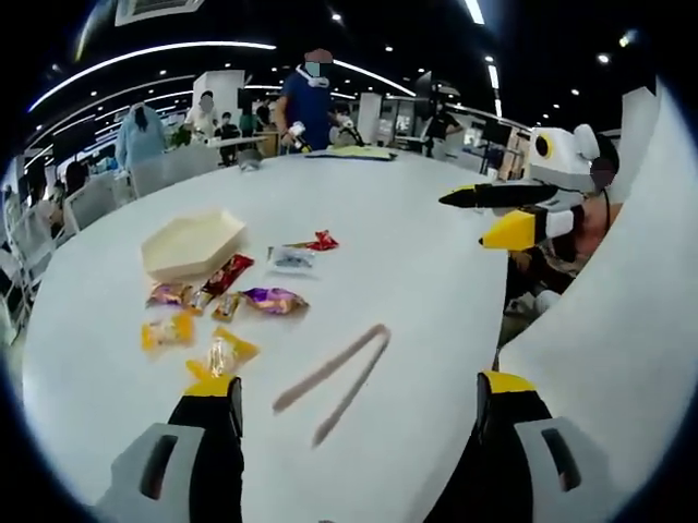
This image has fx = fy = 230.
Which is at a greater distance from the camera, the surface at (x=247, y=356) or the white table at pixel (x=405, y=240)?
white table at pixel (x=405, y=240)
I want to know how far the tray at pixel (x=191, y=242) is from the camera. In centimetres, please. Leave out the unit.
35.0
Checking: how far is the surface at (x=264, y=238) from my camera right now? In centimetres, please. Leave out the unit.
39.8
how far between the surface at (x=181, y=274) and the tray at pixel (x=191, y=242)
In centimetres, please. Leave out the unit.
11.7
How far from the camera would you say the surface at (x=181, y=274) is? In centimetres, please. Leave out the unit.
26.5
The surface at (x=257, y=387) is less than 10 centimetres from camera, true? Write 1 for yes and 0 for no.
0
